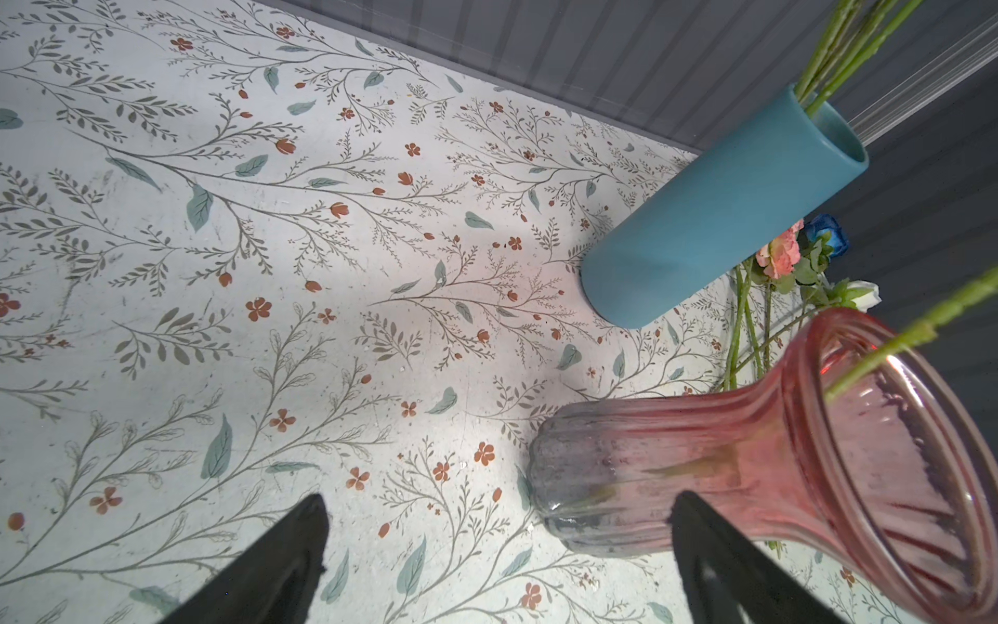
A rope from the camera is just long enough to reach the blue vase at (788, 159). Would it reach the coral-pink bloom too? no
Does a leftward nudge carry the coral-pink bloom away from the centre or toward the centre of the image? toward the centre
